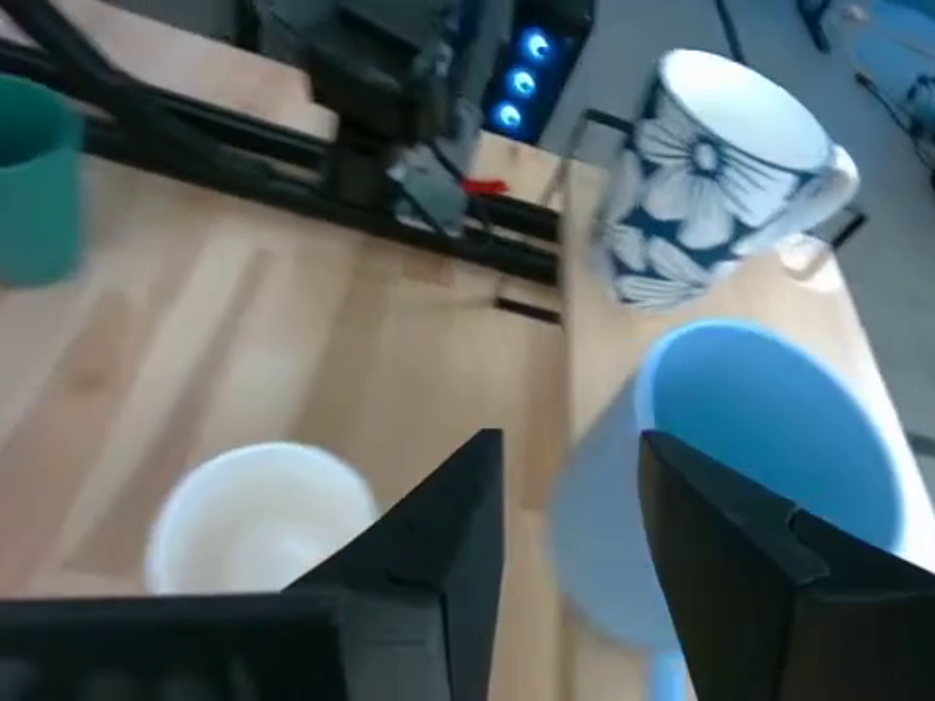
If the gripper and the flowered mug were listed in the camera's left-to-right order, would the flowered mug come first?
no

If the camera were level and pointing due north, would the light blue cup be toward the west or east?
east

Were the flowered mug dragged directly toward the gripper, would it drift left or right in this view?
left

If the robot kept only the left half of the image, would the light blue cup still be visible?
no

